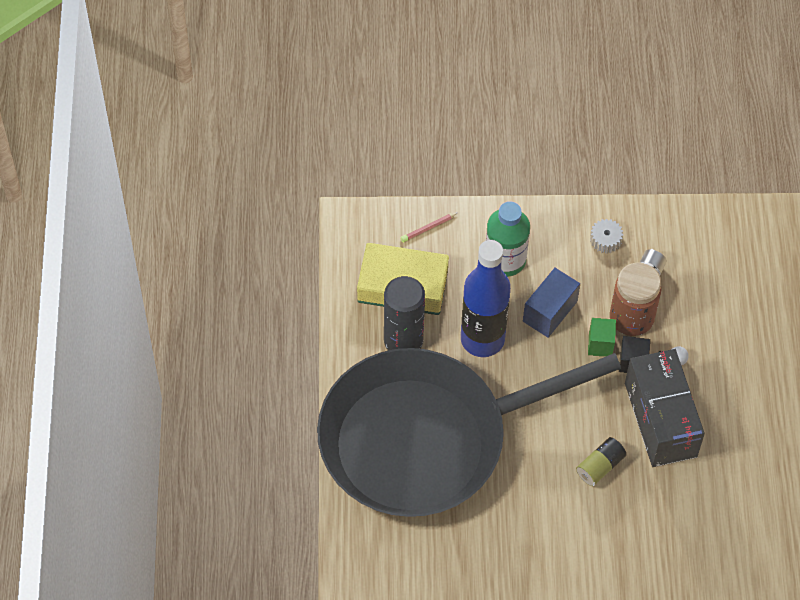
From the camera, how far is the can at (404, 313)? Answer: 276cm
Tell me the distance from the camera to the jar at (636, 299). Answer: 281cm
Need depth of the spot at (666, 22) from the camera. Answer: 394cm
Check: the battery at (601, 461) nearer than 700cm to camera? Write 1 for yes and 0 for no. Answer: 1
Compute the depth of the bottle at (485, 303) in camera coordinates. Answer: 275cm
Camera distance of the spot at (432, 351)? Answer: 283cm
